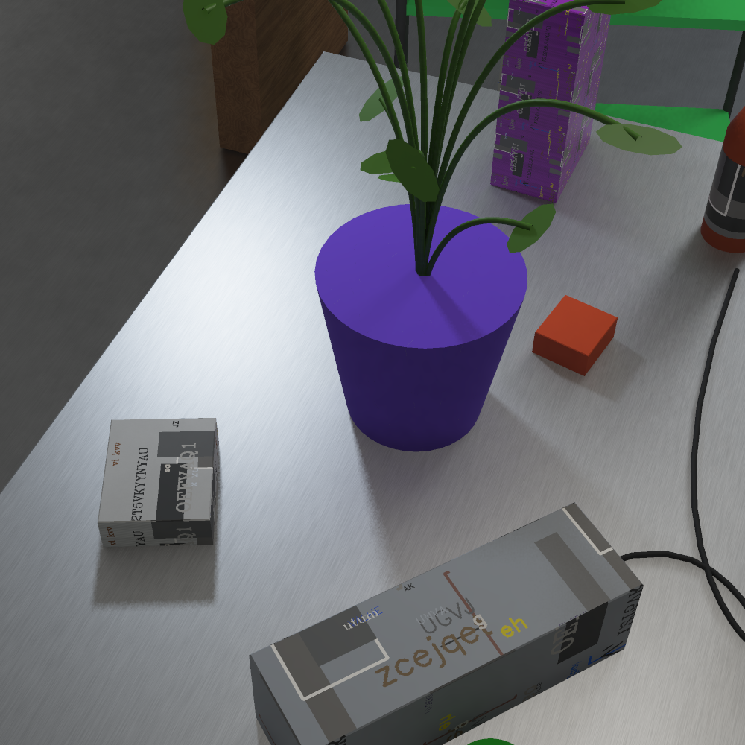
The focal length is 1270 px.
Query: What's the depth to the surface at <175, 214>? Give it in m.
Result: Around 2.109 m
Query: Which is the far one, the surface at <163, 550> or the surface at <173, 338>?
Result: The surface at <173, 338>
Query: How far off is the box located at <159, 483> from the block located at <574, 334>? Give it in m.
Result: Around 0.324 m
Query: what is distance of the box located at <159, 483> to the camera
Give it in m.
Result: Around 0.835 m
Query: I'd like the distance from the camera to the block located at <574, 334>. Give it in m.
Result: Around 0.942 m
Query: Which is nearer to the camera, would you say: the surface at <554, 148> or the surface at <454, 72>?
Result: The surface at <454, 72>
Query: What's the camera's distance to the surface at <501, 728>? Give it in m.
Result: Around 0.749 m
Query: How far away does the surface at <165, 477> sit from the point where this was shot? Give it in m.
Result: Around 0.838 m
